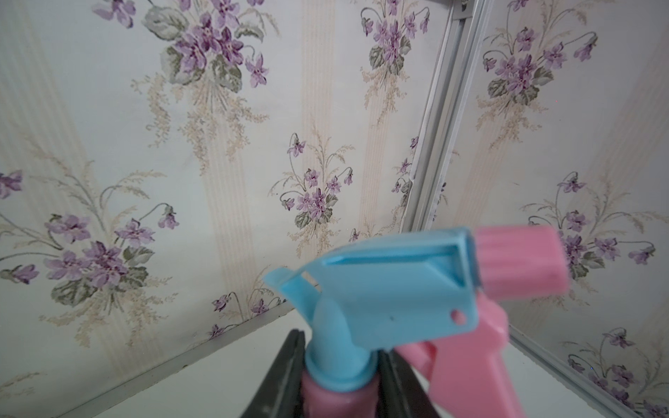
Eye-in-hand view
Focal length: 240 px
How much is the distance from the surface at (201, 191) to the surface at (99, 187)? 0.072 m
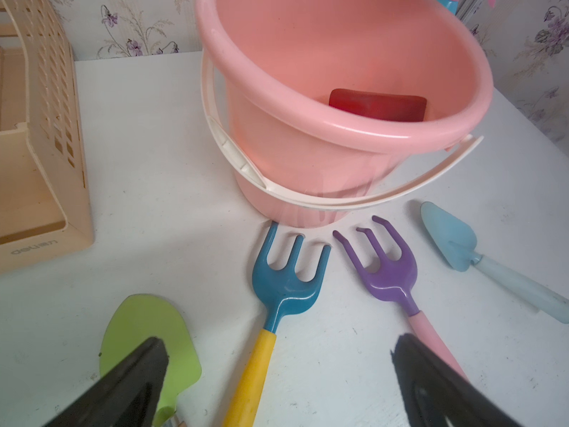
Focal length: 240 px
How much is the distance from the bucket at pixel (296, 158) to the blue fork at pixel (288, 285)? 0.125 m
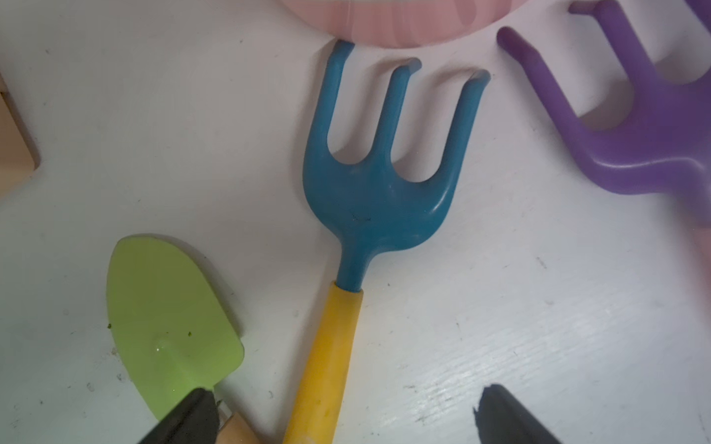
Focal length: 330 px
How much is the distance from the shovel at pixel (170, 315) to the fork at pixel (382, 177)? 0.133 m
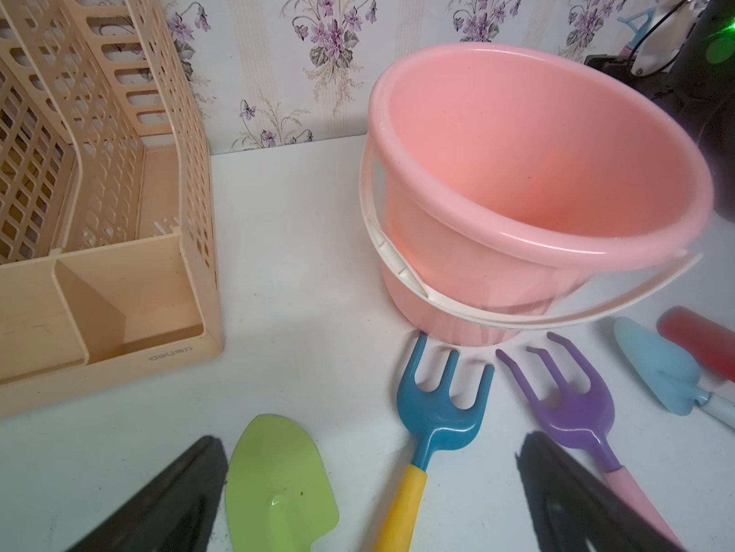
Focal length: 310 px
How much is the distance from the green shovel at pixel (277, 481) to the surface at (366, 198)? 0.213 m
